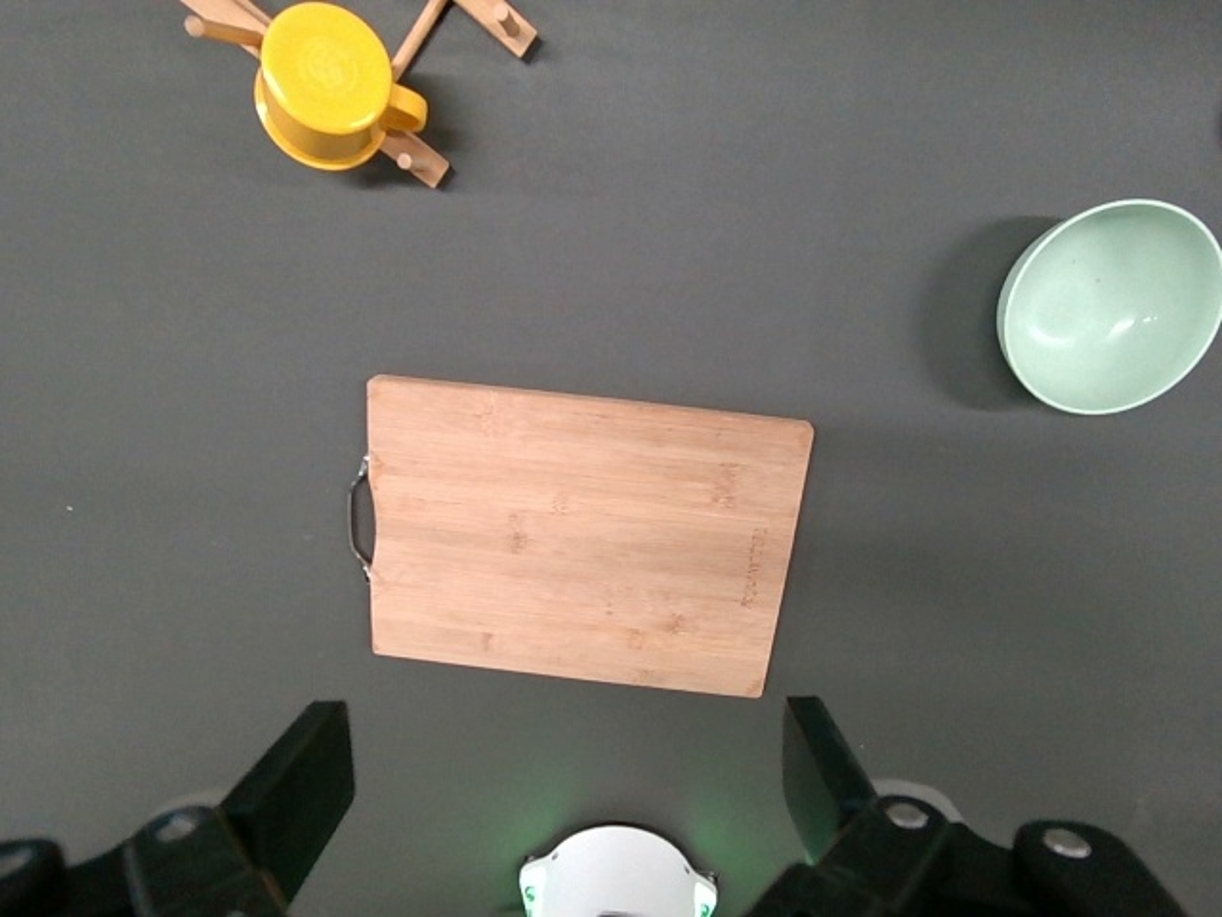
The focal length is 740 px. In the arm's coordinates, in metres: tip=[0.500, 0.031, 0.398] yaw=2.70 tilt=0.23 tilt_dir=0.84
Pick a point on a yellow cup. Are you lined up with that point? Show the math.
Yellow cup: pixel (329, 96)
Spot straight below the gripper: (637, 386)
Offset right in the image ≈ -0.161 m
Offset up in the image ≈ 0.182 m
Image right, in the arm's axes = (cos(yaw), sin(yaw)) = (cos(2.70), sin(2.70)) = (-0.904, 0.427)
Image up, in the arm's axes = (-sin(yaw), cos(yaw)) = (-0.427, -0.904)
Move = offset right × image right + offset up × image up = -0.161 × (-0.904, 0.427) + 0.182 × (-0.427, -0.904) = (0.068, -0.233) m
New position = tip + move = (0.500, 0.031) + (0.068, -0.233) = (0.568, -0.202) m
Length of the move = √(0.068² + (-0.233)²) = 0.243 m
Lined up (within 0.02 m)? 0.243 ≥ 0.02, so no
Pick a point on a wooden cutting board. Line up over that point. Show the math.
Wooden cutting board: pixel (569, 535)
Spot straight below the gripper: (637, 386)
Offset right in the image ≈ -0.053 m
Offset up in the image ≈ -0.116 m
Image right, in the arm's axes = (cos(yaw), sin(yaw)) = (cos(2.70), sin(2.70)) = (-0.904, 0.427)
Image up, in the arm's axes = (-sin(yaw), cos(yaw)) = (-0.427, -0.904)
Move = offset right × image right + offset up × image up = -0.053 × (-0.904, 0.427) + (-0.116) × (-0.427, -0.904) = (0.097, 0.082) m
New position = tip + move = (0.500, 0.031) + (0.097, 0.082) = (0.597, 0.113) m
Length of the move = √(0.097² + 0.082²) = 0.127 m
Lined up before moving (within 0.02 m)? 0.127 ≥ 0.02, so no
